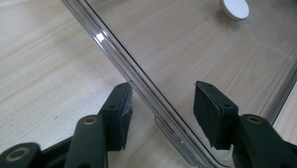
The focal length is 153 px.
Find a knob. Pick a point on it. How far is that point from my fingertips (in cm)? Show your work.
Where the fingertips would meet: at (161, 93), depth ≈ 11.4 cm
Knob: at (235, 8), depth ≈ 17.1 cm
Forward = object depth − fingertip depth = 17.1 − 11.4 = 5.7 cm
Right of the fingertips ≈ 8.8 cm
Down from the fingertips ≈ -9.4 cm
Straight-line distance = √(forward² + right² + down²) = √(5.7² + 8.8² + (-9.4)²) = 14.1 cm
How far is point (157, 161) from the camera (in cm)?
10.9
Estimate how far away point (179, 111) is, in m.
0.126
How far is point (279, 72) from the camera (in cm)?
17.1
